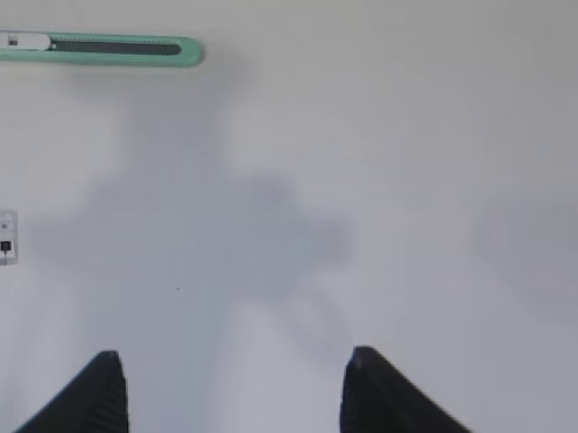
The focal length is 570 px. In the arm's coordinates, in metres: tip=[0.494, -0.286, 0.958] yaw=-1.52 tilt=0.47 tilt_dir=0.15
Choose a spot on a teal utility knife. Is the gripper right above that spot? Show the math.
Teal utility knife: at (91, 49)
Where the gripper would land: (240, 309)
Gap right in the image: about -0.080 m
Gap up in the image: about 0.140 m
Image right, in the arm's axes = (cos(yaw), sin(yaw)) = (cos(-1.52), sin(-1.52)) = (0.051, -0.999)
Image up, in the arm's axes = (-sin(yaw), cos(yaw)) = (0.999, 0.051)
Move = gap right * image right + gap up * image up = -0.080 * (0.051, -0.999) + 0.140 * (0.999, 0.051) = (0.136, 0.087) m
New position = tip + move = (0.494, -0.286) + (0.136, 0.087) = (0.630, -0.199) m
Length of the move = sqrt(0.136^2 + 0.087^2) = 0.161 m
Lined up (within 0.02 m)? 0.161 >= 0.02, so no
